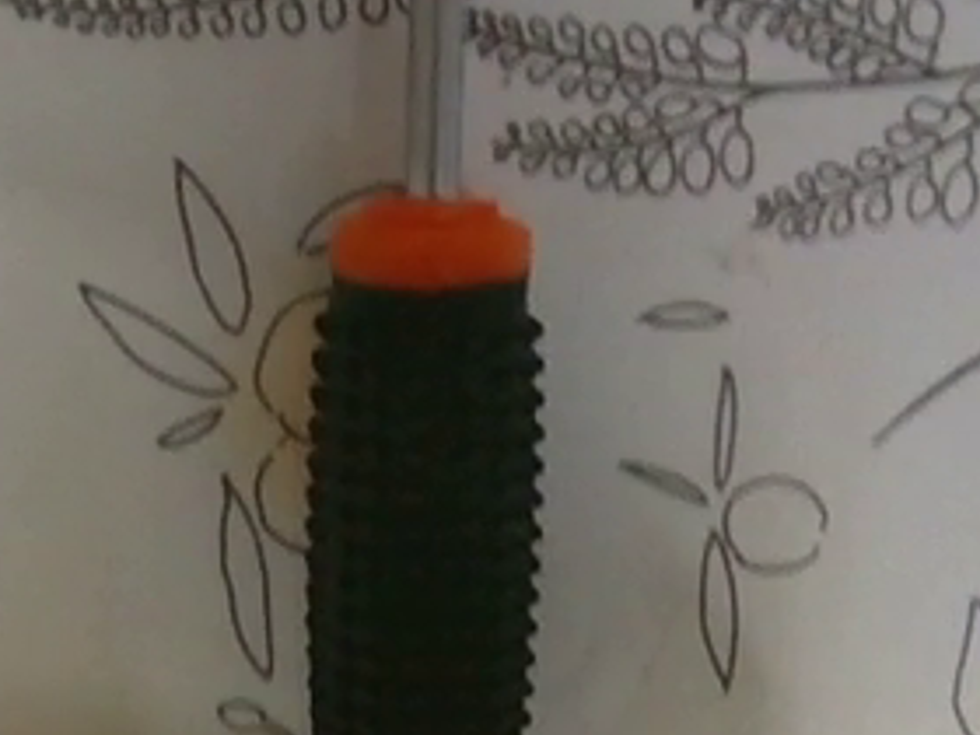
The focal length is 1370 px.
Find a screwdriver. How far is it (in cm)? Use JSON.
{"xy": [428, 337], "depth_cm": 7.3}
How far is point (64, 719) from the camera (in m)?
0.090
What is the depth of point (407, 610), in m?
0.077
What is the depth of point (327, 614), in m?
0.079
